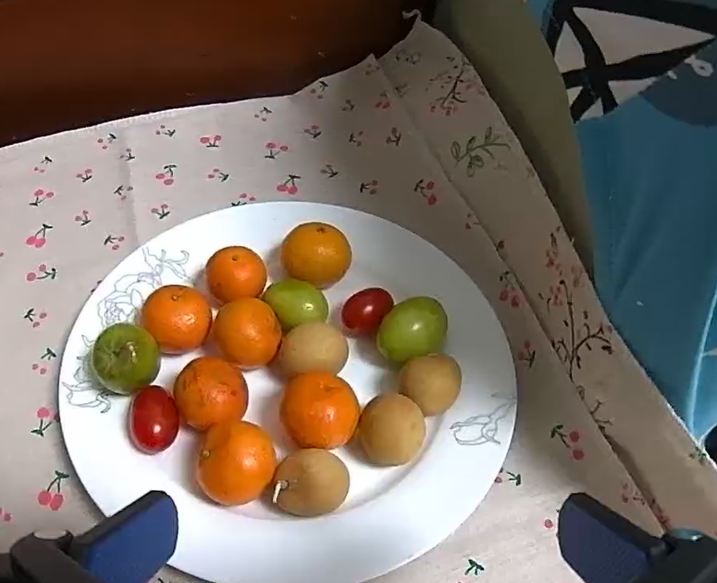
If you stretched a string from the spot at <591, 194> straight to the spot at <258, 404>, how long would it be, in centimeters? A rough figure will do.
16 centimetres

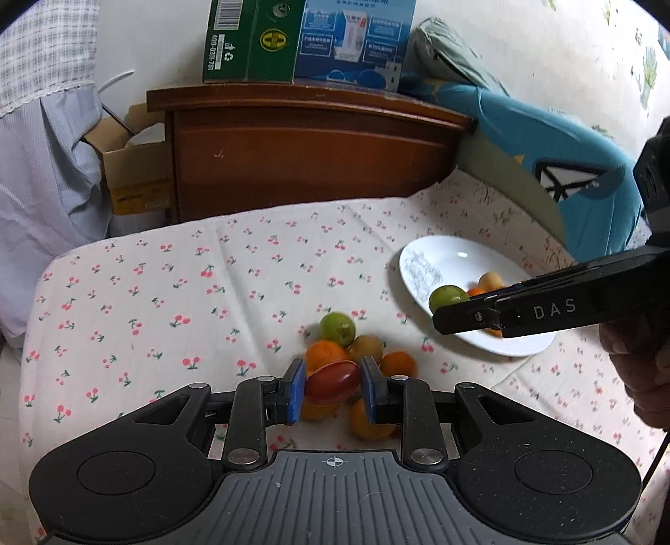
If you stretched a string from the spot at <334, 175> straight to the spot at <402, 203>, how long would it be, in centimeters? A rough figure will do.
12 centimetres

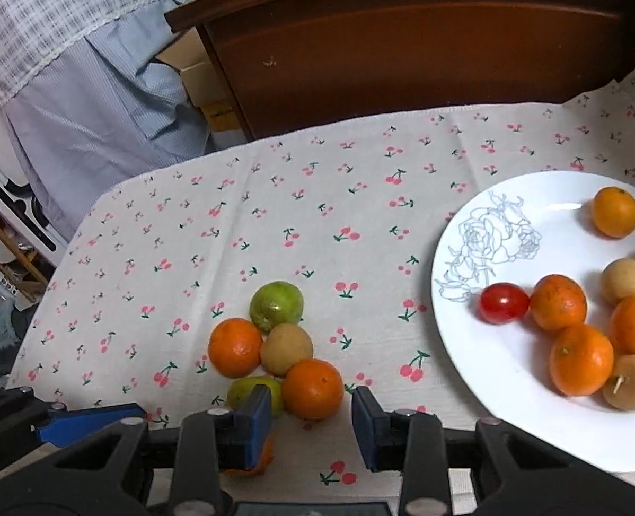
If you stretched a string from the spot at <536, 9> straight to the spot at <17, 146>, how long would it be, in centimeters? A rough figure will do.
82 centimetres

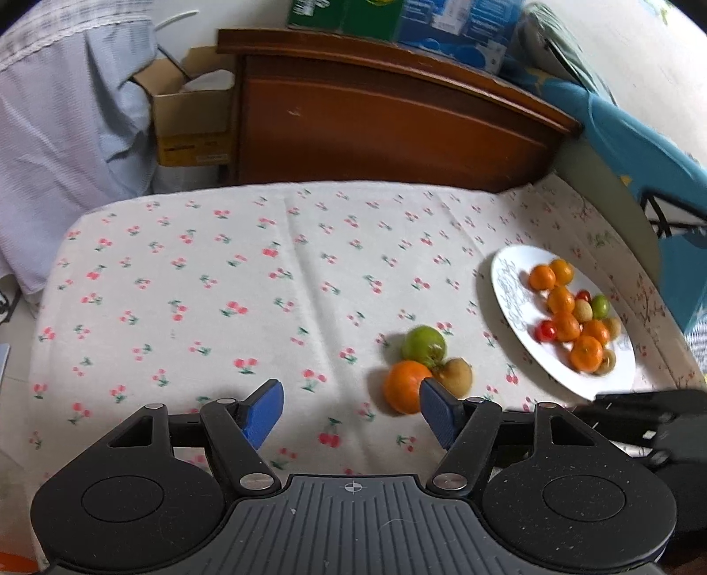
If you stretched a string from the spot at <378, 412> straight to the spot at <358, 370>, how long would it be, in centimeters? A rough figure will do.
3 centimetres

